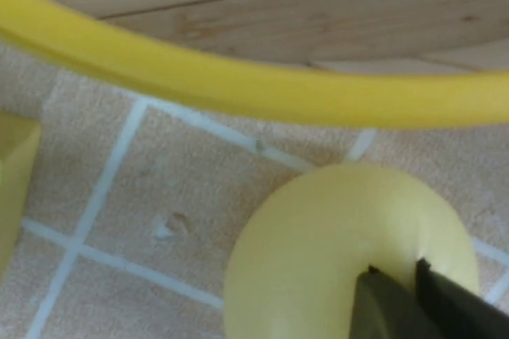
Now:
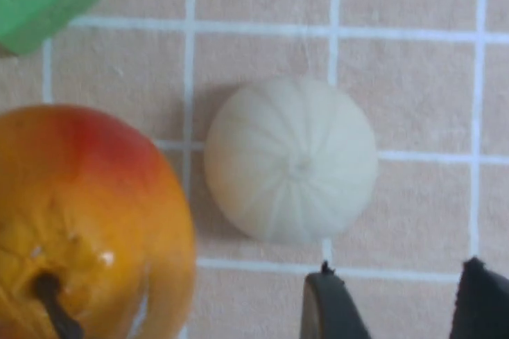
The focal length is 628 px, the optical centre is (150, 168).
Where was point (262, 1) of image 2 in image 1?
out of view
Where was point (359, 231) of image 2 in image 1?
out of view
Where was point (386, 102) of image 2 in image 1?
out of view
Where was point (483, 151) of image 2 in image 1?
out of view
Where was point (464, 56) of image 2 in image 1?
out of view
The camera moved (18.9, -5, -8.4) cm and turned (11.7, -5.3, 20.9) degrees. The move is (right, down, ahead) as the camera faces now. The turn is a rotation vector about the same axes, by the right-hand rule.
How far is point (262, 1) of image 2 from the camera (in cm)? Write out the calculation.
Same point in image 1: out of view, so can't triangulate
Estimated depth ≈ 21.4 cm
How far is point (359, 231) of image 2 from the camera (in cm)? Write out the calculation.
Same point in image 1: out of view, so can't triangulate
Estimated depth ≈ 21.6 cm
